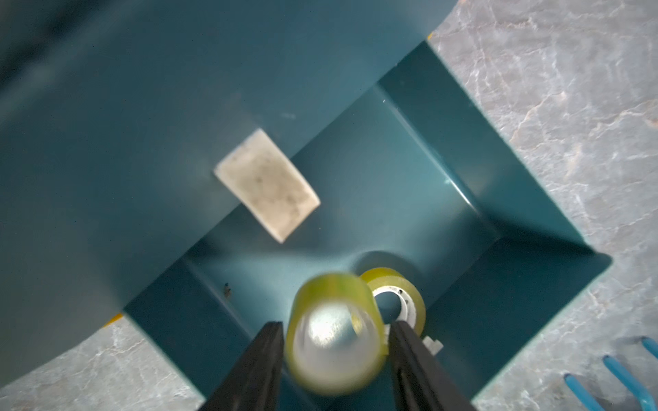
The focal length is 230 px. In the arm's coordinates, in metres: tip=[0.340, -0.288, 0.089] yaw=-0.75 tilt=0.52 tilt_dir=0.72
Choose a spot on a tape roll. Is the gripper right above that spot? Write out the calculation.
Tape roll: pixel (385, 280)
Spot straight below the gripper: (327, 283)
Gap right in the picture: about 0.038 m
Gap up in the picture: about 0.005 m
Picture right, in the arm's axes = (cos(yaw), sin(yaw)) = (cos(-0.75), sin(-0.75)) = (0.732, -0.682)
Picture up, in the arm's axes = (-sin(yaw), cos(yaw)) = (0.682, 0.732)
Move = gap right * picture right + gap up * picture up = 0.038 * (0.732, -0.682) + 0.005 * (0.682, 0.732) = (0.031, -0.022) m
New position = tip + move = (0.340, -0.288) + (0.031, -0.022) = (0.371, -0.310) m
Distance to move = sqrt(0.031^2 + (-0.022)^2) = 0.038 m
Lined up (within 0.02 m)? 0.038 >= 0.02, so no
